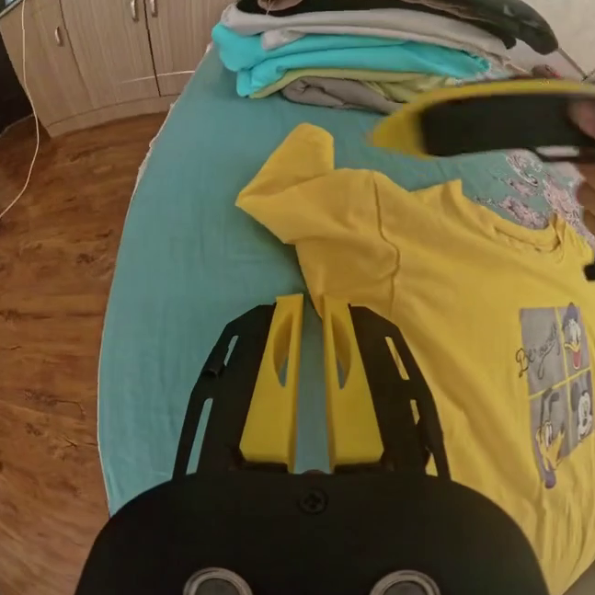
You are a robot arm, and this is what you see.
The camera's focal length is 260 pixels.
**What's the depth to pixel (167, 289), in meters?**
0.198 m.

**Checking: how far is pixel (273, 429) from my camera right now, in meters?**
0.068 m.

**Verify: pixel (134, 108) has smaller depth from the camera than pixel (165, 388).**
No.

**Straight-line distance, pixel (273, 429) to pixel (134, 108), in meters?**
1.665 m.

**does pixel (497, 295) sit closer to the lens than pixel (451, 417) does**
No.

